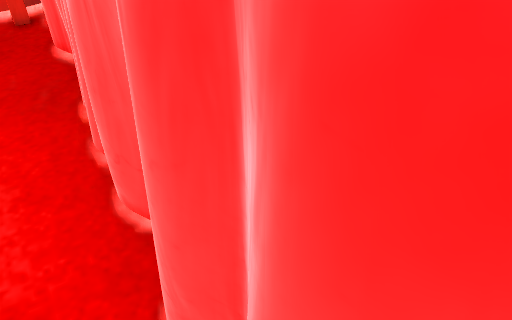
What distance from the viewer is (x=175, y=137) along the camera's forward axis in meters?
0.263

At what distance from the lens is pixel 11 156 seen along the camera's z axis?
2.510 feet

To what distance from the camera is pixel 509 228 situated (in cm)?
7.7

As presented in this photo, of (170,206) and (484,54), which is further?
(170,206)

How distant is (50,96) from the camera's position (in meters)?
0.905

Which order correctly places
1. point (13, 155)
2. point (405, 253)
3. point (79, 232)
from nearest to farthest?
point (405, 253), point (79, 232), point (13, 155)

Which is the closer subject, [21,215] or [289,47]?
[289,47]

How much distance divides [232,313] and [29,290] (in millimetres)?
338

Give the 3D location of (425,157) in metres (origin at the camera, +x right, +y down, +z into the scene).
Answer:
(0.032, 0.000, 0.081)

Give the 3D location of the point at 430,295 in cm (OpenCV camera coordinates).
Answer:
(4.1, 3.2, 10.0)

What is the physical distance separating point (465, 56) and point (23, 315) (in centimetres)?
62.5

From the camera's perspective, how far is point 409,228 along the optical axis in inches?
3.66

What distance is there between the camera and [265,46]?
0.389 feet

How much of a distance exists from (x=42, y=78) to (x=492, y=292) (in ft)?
3.405

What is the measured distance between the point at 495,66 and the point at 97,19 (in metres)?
0.408

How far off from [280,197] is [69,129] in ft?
2.596

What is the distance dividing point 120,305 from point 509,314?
1.815ft

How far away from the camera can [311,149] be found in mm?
106

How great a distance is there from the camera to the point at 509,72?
0.063 meters

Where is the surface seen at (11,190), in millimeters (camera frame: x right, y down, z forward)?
(-407, 51, 705)

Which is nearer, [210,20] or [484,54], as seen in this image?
[484,54]

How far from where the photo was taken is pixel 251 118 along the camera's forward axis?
0.159m

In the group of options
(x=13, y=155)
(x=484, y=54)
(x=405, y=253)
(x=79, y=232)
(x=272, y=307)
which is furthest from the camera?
(x=13, y=155)
